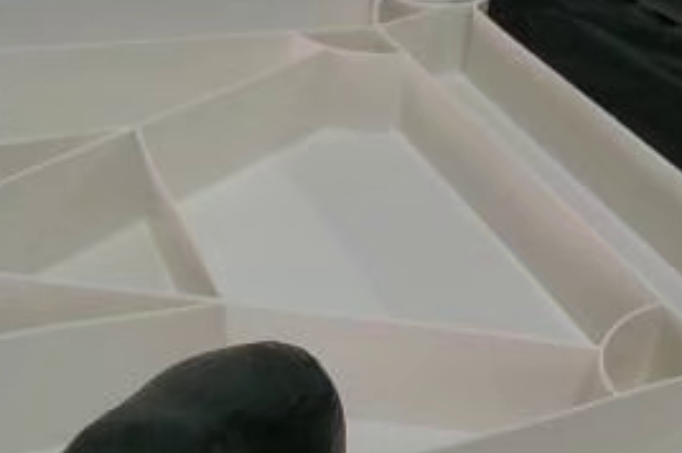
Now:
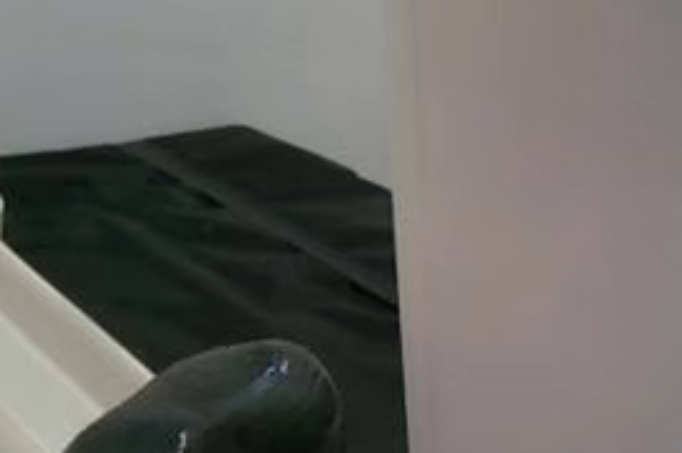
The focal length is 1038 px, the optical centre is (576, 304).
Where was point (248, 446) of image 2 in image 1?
on the gripper
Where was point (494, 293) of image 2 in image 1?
out of view
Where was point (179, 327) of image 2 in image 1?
[645, 119]
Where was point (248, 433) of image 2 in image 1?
on the gripper
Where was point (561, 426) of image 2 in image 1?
out of view
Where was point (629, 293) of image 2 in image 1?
out of view
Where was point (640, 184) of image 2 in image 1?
out of view
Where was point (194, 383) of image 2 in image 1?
on the gripper
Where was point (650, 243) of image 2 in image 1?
out of view
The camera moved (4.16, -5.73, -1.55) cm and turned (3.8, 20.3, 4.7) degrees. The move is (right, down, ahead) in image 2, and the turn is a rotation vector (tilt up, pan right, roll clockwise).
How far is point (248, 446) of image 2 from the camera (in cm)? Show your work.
Match in image 1: it moves with the camera, so can't triangulate
Depth by eye: about 7.7 cm
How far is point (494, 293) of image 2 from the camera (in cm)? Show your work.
Match in image 1: out of view, so can't triangulate
Depth by eye: about 7.2 cm
